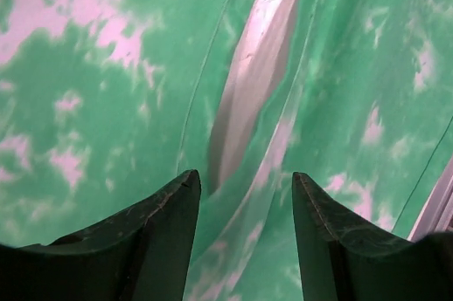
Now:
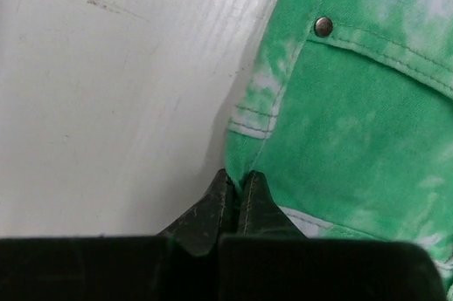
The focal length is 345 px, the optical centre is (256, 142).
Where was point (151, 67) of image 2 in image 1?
out of view
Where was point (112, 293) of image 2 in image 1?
on the gripper
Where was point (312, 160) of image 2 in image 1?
out of view
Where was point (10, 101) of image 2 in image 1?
out of view
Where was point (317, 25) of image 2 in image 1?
out of view
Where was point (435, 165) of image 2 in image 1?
out of view
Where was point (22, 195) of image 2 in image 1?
out of view
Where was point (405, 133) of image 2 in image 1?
out of view
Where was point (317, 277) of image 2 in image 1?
on the gripper
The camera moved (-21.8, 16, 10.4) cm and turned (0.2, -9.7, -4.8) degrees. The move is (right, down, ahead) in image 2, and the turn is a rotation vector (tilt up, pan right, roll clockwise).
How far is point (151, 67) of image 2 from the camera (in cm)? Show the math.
Match in image 1: out of view, so can't triangulate
Depth ~ 13.9 cm
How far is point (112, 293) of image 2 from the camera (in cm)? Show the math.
Match in image 1: it moves with the camera, so can't triangulate
Depth ~ 3.1 cm
